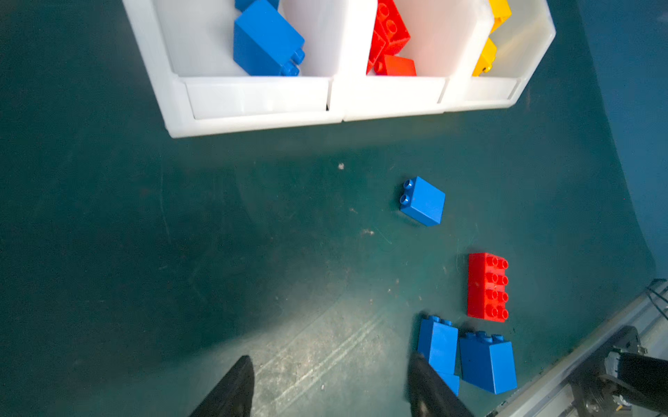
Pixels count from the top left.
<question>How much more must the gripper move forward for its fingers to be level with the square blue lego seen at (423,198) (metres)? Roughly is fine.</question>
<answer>0.14</answer>
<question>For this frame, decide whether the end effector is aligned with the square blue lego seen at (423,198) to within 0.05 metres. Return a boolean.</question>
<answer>false</answer>
